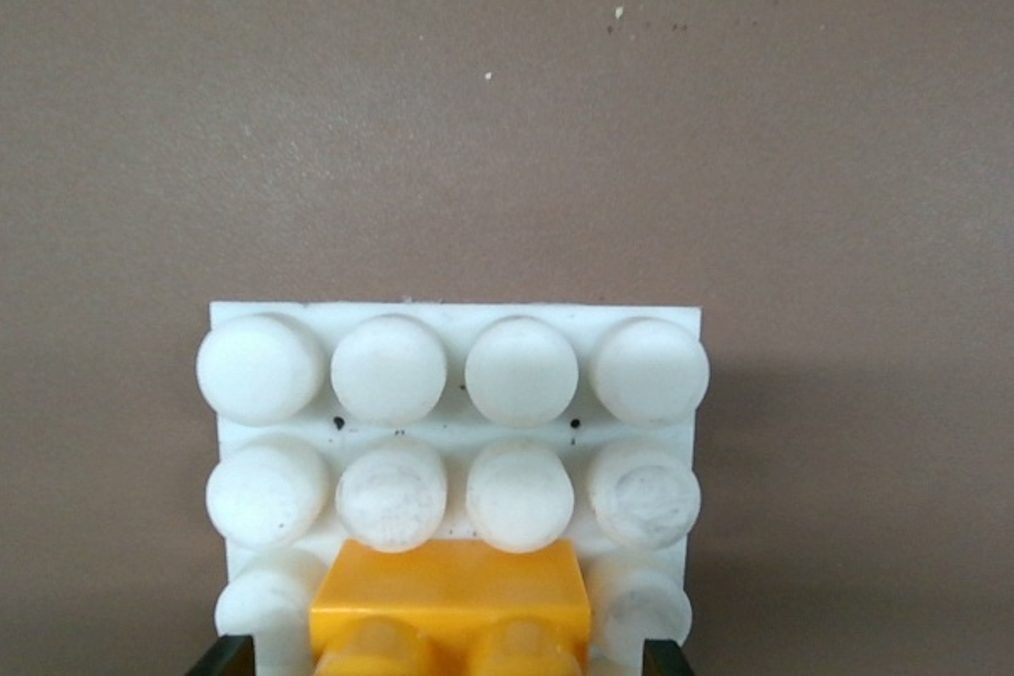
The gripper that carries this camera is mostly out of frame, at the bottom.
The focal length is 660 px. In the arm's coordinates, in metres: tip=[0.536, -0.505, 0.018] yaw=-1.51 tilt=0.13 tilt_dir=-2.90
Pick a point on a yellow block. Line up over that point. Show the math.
Yellow block: at (453, 609)
Spot straight below the gripper: (451, 652)
Gap right in the image ≈ 0.001 m
Gap up in the image ≈ 0.021 m
Image right, in the arm's axes = (cos(yaw), sin(yaw)) = (cos(-1.51), sin(-1.51)) = (0.061, -0.998)
Image up, in the arm's axes = (-sin(yaw), cos(yaw)) = (0.998, 0.061)
Move = gap right × image right + gap up × image up = 0.001 × (0.061, -0.998) + 0.021 × (0.998, 0.061) = (0.021, 0.000) m
New position = tip + move = (0.536, -0.505) + (0.021, 0.000) = (0.557, -0.505) m
Length of the move = √(0.021² + 0.000²) = 0.021 m
Lined up already (within 0.02 m)? 0.021 ≥ 0.02, so no
